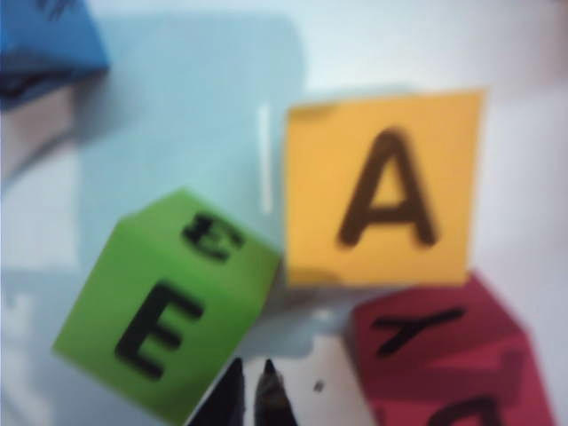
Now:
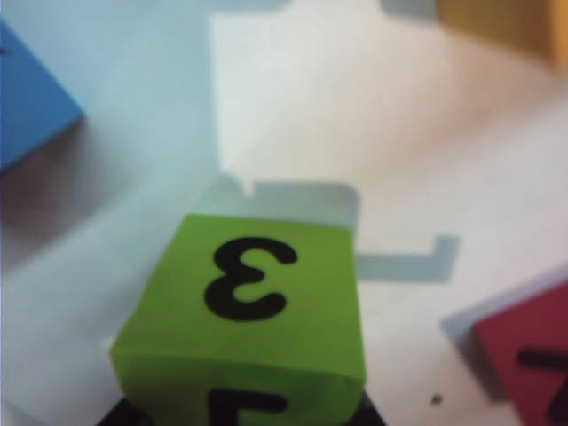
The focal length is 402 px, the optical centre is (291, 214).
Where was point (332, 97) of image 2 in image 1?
[283, 80]
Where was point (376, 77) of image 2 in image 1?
[314, 73]
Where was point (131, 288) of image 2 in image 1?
[104, 204]
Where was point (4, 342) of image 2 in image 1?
out of view
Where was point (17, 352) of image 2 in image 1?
out of view
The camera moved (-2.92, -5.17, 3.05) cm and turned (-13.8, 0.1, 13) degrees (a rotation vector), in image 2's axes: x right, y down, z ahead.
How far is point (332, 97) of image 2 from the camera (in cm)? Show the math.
In image 1: (283, 80)
Lens distortion: small
With the camera's turn undone = (283, 80) rotated by (13.8, -0.1, -13) degrees = (236, -32)
Disparity in y = -32 - 97 = -129 px
Pixels from centre = -32 - 214 = -246 px
Depth = (focal length × move down - pixels from centre × move ahead) / disparity = (402 × (-5.17) - (-246) × 3.05) / (-129) = (-2078.34 - (-750.3)) / (-129) = -1328.04 / (-129) = 10.3 cm
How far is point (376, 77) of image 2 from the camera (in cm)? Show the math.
In image 1: (314, 73)
Lens distortion: small
With the camera's turn undone = (314, 73) rotated by (13.8, -0.1, -13) degrees = (268, -49)
Disparity in y = -49 - 77 = -126 px
Pixels from centre = -49 - 214 = -263 px
Depth = (focal length × move down - pixels from centre × move ahead) / disparity = (402 × (-5.17) - (-263) × 3.05) / (-126) = (-2078.34 - (-802.15)) / (-126) = -1276.19 / (-126) = 10.1 cm
